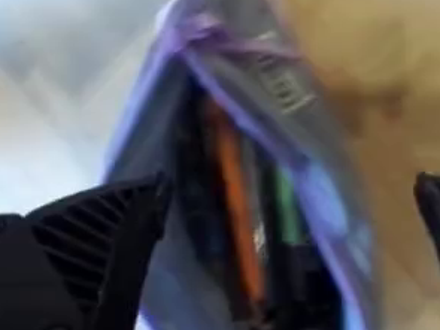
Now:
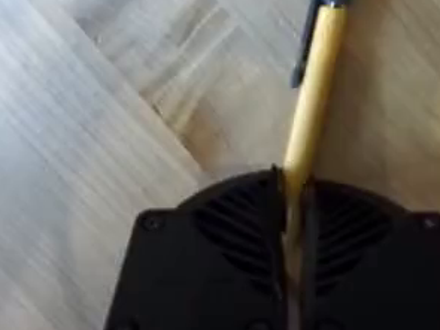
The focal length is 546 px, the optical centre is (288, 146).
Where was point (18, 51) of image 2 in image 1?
out of view
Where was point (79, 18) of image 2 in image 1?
out of view
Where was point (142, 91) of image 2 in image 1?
out of view
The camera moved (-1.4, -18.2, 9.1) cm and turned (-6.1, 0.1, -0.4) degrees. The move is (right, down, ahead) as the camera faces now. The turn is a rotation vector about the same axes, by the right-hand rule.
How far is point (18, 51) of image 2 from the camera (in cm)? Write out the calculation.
Same point in image 1: out of view, so can't triangulate
Estimated depth ≈ 20.5 cm
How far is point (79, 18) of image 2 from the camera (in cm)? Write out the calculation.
Same point in image 1: out of view, so can't triangulate
Estimated depth ≈ 20.2 cm
